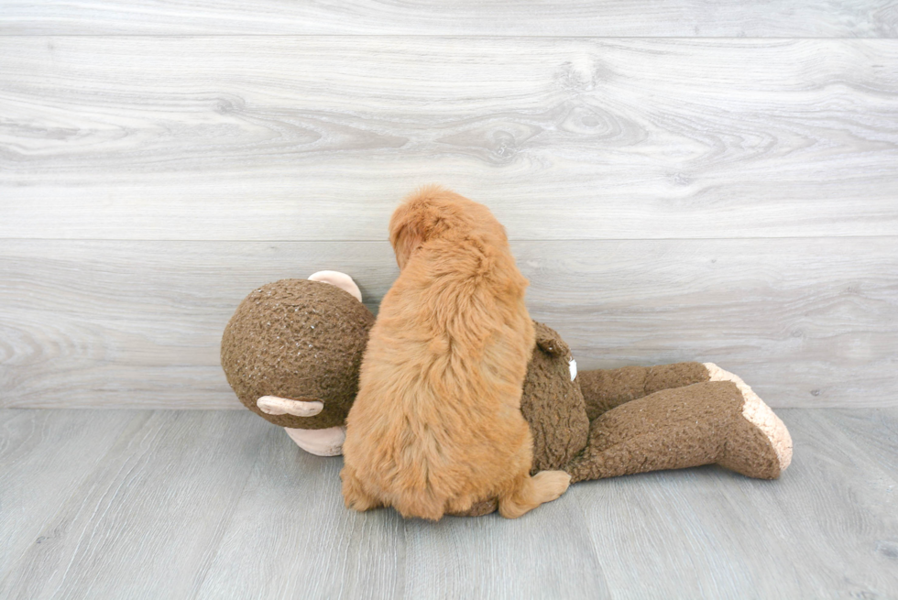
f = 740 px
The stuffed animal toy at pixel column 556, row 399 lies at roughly 26.0in from the camera.
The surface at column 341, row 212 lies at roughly 29.5in from the camera.
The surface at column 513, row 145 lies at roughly 28.8in from the camera.
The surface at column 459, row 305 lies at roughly 23.1in from the camera.
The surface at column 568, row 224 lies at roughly 29.6in from the camera.
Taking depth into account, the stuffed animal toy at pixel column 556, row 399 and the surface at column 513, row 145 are 10.1in apart.
